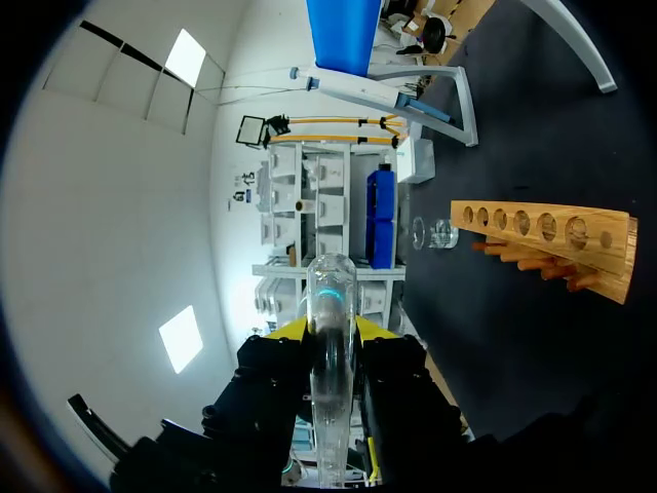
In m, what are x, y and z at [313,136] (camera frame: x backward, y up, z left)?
(-1.618, 0.841, 0.155)

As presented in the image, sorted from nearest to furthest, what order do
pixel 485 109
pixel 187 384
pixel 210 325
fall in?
pixel 485 109, pixel 187 384, pixel 210 325

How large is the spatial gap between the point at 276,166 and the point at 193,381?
261.6 centimetres

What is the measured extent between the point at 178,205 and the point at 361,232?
2.029 m

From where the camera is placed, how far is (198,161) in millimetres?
2066

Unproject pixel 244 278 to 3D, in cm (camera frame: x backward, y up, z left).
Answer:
(-253.9, -49.1, 110.4)

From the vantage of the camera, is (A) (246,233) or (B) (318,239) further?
(A) (246,233)

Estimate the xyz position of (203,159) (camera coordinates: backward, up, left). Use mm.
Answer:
(-2166, 970, 1564)

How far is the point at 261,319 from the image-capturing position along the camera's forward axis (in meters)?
2.623

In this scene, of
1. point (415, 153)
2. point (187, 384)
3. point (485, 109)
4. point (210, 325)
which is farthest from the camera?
point (210, 325)

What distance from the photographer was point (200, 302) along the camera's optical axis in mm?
2197

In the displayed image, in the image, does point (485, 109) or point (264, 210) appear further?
point (264, 210)

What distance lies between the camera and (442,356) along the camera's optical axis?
38.9 cm

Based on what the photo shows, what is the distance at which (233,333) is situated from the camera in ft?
8.840

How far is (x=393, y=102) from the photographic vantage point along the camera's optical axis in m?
0.227

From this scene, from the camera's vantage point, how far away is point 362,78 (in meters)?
0.218

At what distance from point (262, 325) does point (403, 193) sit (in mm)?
2377

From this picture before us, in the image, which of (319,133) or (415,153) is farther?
(319,133)

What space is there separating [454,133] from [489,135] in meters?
0.063

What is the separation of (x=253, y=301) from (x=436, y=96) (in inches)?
109.49

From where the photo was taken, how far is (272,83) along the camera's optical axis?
213.7cm

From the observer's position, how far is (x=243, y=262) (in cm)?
250.5

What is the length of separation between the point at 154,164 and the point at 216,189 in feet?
3.323
